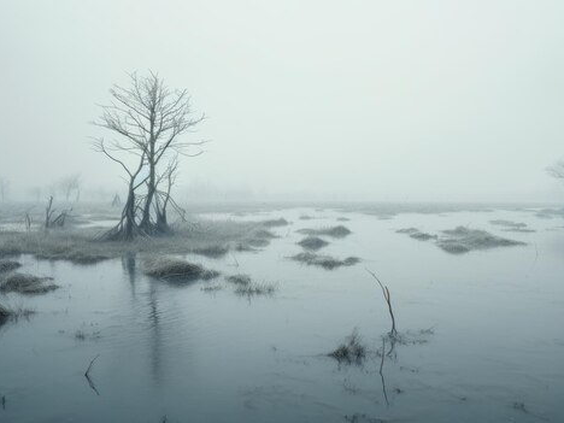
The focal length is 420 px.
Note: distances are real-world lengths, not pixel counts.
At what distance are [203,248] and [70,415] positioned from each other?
19.3m

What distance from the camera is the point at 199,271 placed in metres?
19.6

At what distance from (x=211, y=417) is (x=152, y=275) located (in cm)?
1273

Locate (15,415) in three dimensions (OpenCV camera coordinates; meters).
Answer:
(-4.75, 3.63, 7.58)

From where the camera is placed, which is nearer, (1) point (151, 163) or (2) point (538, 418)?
(2) point (538, 418)

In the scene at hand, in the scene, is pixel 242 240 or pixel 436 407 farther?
pixel 242 240

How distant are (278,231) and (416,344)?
2954cm

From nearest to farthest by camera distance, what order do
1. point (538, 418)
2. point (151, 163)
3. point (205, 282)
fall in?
point (538, 418) → point (205, 282) → point (151, 163)

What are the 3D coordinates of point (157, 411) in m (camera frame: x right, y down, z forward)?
(-2.29, 3.69, 7.76)

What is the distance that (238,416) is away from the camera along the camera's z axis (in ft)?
25.1

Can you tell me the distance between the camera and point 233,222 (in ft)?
148

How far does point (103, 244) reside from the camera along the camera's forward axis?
1077 inches

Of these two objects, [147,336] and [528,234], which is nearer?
[147,336]

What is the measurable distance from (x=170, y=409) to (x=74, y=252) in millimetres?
19326

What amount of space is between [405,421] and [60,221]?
3977cm

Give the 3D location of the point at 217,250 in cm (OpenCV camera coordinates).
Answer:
(-407, 246, 2660)

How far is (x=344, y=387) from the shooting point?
339 inches

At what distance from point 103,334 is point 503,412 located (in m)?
10.1

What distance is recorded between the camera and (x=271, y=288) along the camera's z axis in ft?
56.0

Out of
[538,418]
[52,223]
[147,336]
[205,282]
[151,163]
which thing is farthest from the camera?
[52,223]

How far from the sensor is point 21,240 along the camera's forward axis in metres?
27.4

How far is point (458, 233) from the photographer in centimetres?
3796

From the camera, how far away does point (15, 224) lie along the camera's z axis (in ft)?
145
